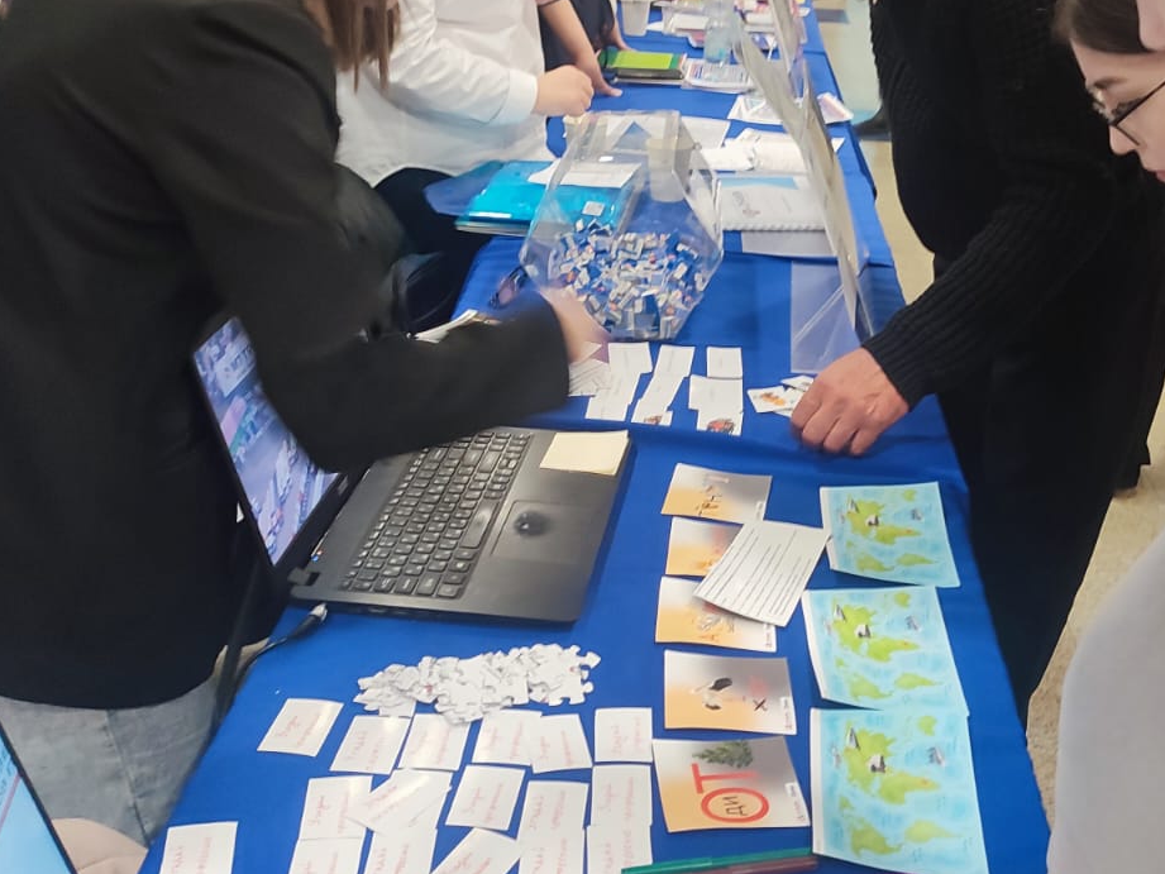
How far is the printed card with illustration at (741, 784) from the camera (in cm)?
93.9
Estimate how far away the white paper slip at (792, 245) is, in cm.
201.0
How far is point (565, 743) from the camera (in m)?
0.978
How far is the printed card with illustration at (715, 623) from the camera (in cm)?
112.0
